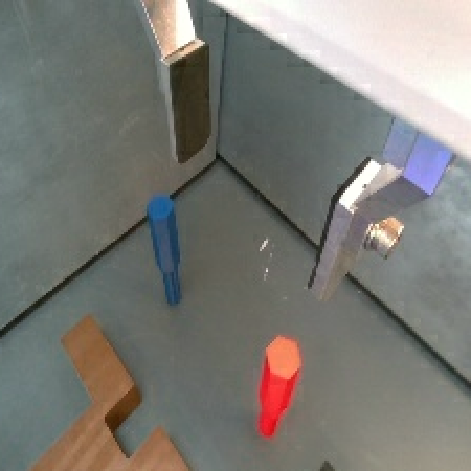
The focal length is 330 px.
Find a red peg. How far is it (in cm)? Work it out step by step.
Position in the image: (281, 367)
Opposite edges: (262, 384), (293, 390)
Apparent span = sqrt((293 - 262)^2 + (390 - 384)^2) = 32 px
Physical span ≈ 2.0 cm
Depth = focal length * physical span / apparent span = 330 * 2.0 / 32 = 20.6 cm
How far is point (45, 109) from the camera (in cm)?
32.5
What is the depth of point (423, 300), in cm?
31.5
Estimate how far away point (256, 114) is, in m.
0.411
